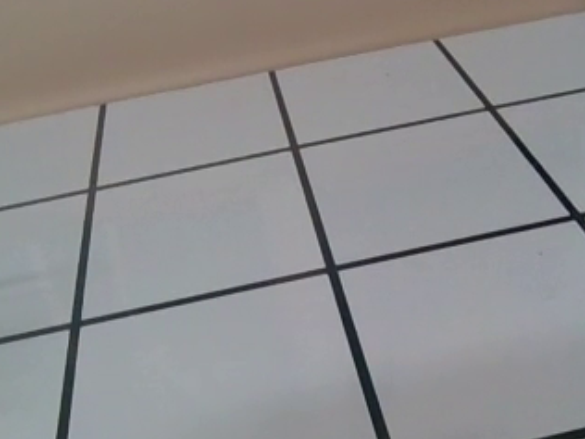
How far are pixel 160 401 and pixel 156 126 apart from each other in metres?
0.20

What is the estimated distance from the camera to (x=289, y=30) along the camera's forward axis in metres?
0.47

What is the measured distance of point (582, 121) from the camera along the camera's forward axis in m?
0.35

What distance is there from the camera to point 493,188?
0.31 m

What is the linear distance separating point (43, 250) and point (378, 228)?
147 millimetres

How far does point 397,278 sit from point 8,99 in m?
0.30

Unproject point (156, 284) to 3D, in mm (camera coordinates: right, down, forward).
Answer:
(-54, 26, 293)

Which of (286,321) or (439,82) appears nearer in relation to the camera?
(286,321)

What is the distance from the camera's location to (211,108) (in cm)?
41.9

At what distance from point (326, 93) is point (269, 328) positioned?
18.6cm

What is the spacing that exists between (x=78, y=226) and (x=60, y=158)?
0.07m

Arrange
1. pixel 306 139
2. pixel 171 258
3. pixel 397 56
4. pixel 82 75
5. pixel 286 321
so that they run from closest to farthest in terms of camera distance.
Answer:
1. pixel 286 321
2. pixel 171 258
3. pixel 306 139
4. pixel 397 56
5. pixel 82 75

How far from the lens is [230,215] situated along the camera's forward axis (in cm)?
32.6

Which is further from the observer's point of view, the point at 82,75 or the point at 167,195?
the point at 82,75

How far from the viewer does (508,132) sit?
1.150 ft

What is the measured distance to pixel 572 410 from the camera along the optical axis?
0.689ft

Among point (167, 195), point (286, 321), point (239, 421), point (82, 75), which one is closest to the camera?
point (239, 421)

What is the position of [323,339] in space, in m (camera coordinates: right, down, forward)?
(0.011, 0.042, 0.252)

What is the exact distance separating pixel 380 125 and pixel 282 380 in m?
0.17

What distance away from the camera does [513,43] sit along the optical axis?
0.43m

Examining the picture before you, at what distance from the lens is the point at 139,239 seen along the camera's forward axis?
1.055 ft

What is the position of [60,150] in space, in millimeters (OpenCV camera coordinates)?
(-123, -35, 403)
